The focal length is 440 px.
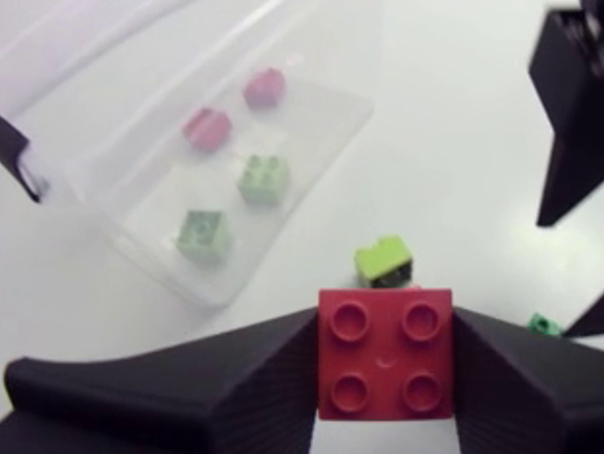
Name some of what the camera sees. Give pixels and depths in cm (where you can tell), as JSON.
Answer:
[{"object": "clear container", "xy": [155, 101]}, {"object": "red duplo brick", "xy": [388, 350], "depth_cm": 9.7}]

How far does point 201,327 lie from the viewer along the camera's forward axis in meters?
0.29

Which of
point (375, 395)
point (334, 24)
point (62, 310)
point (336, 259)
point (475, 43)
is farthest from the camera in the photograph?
point (475, 43)

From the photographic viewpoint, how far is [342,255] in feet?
1.00

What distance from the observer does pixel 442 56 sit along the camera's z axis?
40.8cm

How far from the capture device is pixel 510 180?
1.019 ft

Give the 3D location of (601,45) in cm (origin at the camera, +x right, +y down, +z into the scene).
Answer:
(8.1, -5.1, 9.3)

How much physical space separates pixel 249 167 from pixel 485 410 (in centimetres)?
20.0

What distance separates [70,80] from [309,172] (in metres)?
0.43

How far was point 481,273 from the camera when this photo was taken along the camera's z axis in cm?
27.5

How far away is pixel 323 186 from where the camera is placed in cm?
34.1

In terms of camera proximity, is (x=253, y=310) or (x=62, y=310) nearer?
(x=253, y=310)

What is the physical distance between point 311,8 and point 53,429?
20.5 centimetres

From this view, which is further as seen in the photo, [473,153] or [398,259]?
[473,153]

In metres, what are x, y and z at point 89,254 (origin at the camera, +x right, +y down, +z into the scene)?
(-0.186, 0.025, 0.350)

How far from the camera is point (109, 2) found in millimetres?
273

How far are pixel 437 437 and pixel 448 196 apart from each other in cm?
17.5

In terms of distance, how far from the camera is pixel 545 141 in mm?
325
